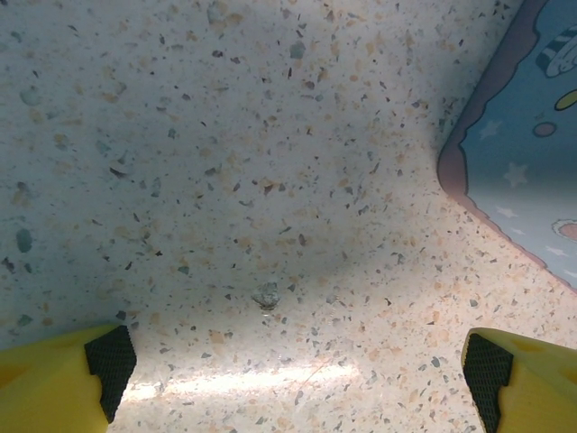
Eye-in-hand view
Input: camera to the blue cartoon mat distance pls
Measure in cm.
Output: 9.3 centimetres
